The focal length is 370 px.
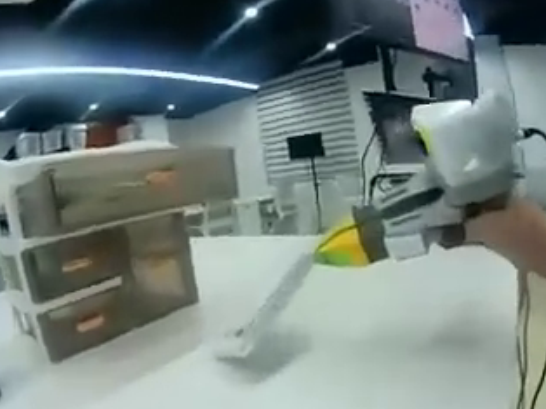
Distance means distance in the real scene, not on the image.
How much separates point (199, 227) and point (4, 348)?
3681mm

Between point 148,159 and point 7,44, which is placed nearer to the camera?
point 148,159

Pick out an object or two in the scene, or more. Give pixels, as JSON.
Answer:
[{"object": "clear ruler", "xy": [270, 314]}]

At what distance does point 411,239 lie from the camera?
26.5 centimetres

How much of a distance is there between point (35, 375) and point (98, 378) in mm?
93

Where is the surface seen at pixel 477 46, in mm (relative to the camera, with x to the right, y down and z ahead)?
(2611, -2167, 3896)

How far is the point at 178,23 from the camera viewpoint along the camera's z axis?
11.389 ft

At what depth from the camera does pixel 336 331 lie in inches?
14.03

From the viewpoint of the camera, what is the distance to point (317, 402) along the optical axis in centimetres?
23.4

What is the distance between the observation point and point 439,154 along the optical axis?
9.68 inches

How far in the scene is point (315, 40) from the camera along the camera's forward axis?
4.49 meters

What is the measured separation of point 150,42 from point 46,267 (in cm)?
401.8

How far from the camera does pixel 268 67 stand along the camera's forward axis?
5148 mm

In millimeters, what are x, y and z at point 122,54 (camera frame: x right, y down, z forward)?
(-1652, -1805, 3746)

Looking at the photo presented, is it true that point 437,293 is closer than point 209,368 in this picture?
No

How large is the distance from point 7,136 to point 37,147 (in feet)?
2.10

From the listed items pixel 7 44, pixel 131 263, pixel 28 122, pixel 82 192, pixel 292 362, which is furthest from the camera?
pixel 28 122

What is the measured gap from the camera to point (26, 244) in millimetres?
314
